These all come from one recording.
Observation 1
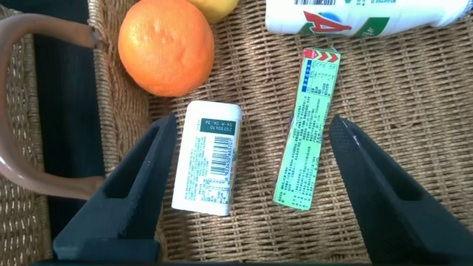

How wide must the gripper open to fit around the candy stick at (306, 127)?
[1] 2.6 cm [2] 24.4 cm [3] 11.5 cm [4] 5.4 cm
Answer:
1
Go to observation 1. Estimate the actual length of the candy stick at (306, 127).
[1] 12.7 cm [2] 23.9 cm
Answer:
1
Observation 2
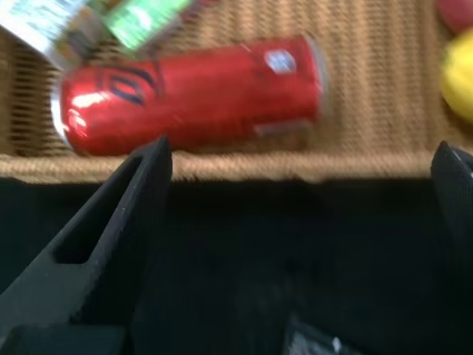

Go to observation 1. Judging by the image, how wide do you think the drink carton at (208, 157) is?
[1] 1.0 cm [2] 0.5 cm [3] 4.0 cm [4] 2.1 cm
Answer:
3
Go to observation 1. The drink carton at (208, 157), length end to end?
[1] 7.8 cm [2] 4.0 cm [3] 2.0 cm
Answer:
1
